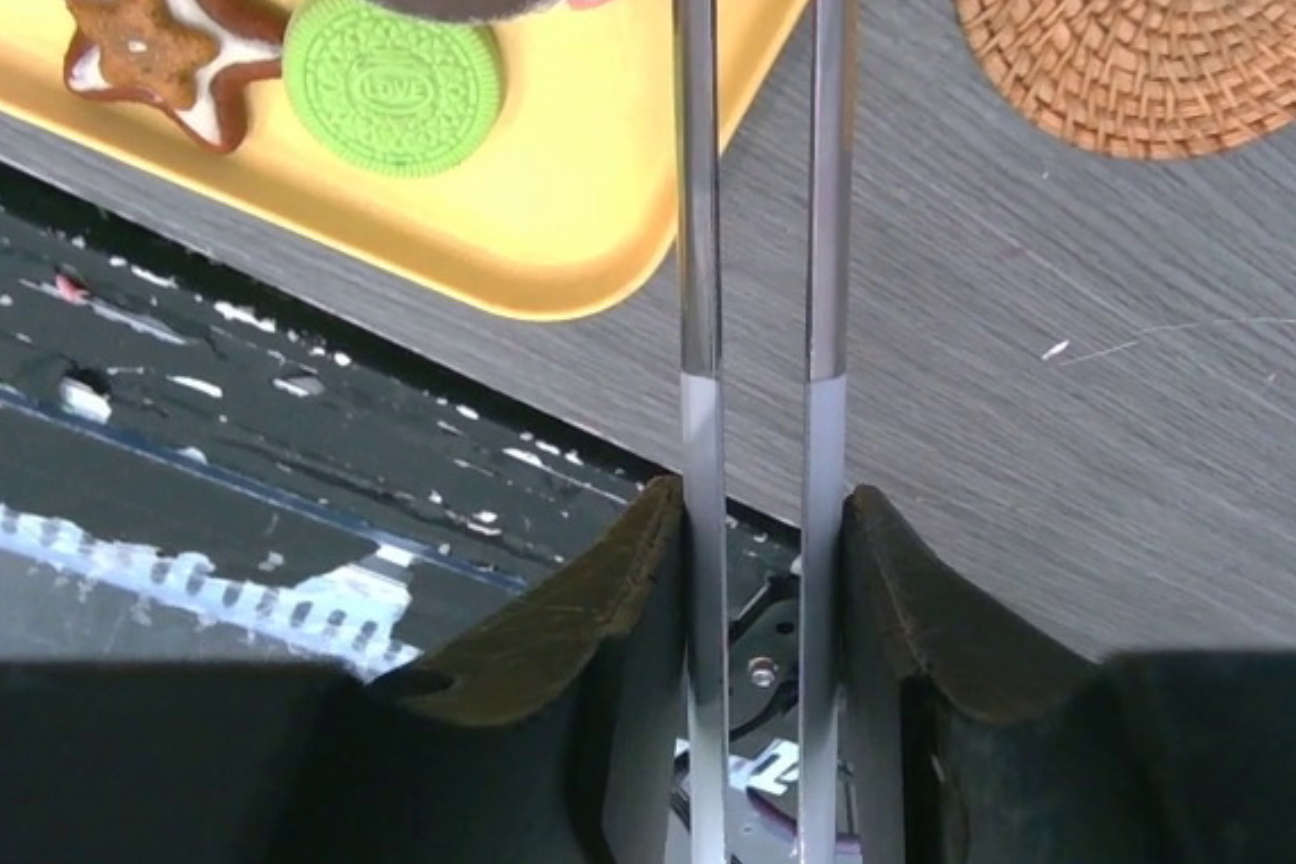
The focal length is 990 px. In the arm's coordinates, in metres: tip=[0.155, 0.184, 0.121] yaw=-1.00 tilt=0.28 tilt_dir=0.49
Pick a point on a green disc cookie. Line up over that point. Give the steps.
Green disc cookie: at (393, 87)
Where the gripper would land: (756, 197)
Error right in the image ≈ -0.077 m
Error up in the image ≈ 0.033 m
Image right, in the arm's axes = (cos(yaw), sin(yaw)) = (cos(-1.00), sin(-1.00)) = (0.540, -0.841)
Image up, in the arm's axes = (-sin(yaw), cos(yaw)) = (0.841, 0.540)
Move = error right × image right + error up × image up = -0.077 × (0.540, -0.841) + 0.033 × (0.841, 0.540) = (-0.014, 0.083) m
Target = tip + move = (0.155, 0.184) + (-0.014, 0.083) = (0.141, 0.267) m
Length of the move = √((-0.014)² + 0.083²) = 0.084 m
Lined up to begin with (within 0.02 m)? 0.084 ≥ 0.02, so no
